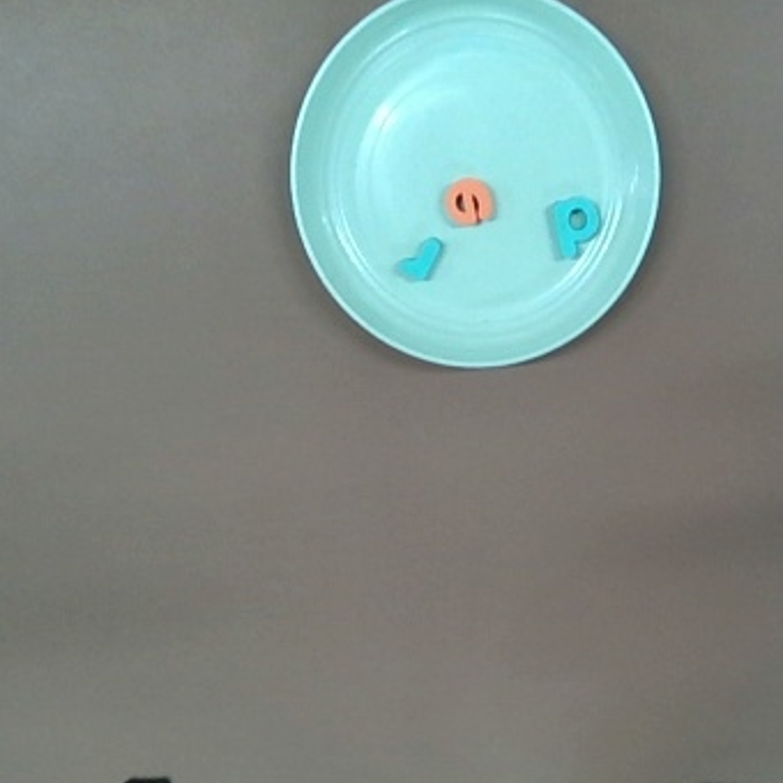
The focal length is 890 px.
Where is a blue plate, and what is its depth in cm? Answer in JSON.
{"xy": [484, 84], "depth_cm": 48.0}
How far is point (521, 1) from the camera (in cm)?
45.2
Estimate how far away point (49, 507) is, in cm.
55.9
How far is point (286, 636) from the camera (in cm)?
58.8
